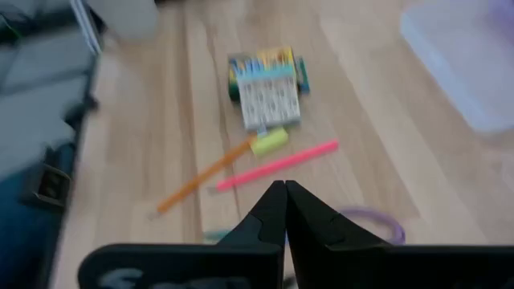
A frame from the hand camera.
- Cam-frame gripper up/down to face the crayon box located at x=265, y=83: up
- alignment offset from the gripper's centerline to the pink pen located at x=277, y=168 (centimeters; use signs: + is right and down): 1.2, 8.3
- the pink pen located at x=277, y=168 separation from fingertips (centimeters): 21.4
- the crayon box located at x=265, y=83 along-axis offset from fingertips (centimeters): 25.6
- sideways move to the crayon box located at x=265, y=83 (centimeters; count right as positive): -0.2
